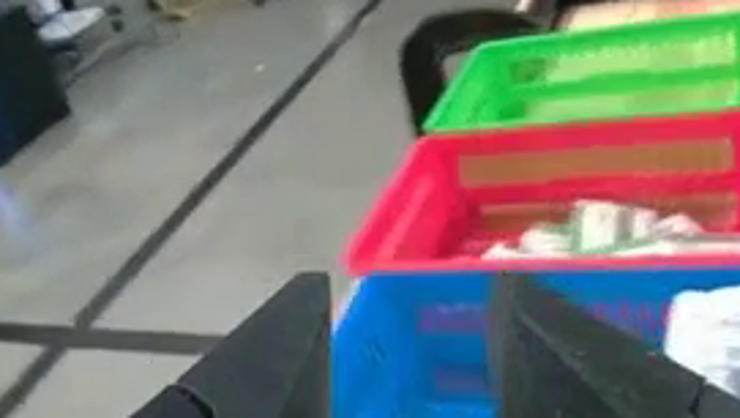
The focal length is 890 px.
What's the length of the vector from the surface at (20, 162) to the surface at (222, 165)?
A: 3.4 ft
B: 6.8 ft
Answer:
A
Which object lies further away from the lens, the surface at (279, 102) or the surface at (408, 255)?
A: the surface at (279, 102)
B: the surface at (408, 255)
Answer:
A
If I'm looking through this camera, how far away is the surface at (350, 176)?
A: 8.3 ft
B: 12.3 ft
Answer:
A
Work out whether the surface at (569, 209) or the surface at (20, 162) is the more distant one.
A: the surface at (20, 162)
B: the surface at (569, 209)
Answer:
A
